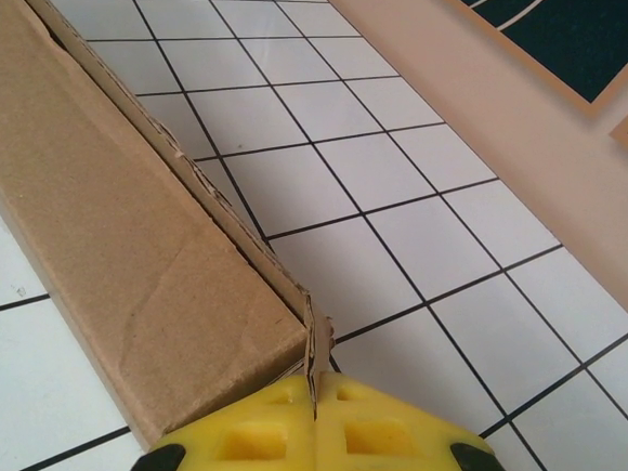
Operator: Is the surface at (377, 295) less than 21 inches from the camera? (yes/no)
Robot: Yes.
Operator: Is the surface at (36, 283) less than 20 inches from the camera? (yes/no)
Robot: Yes.
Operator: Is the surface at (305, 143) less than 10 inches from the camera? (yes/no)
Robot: No.
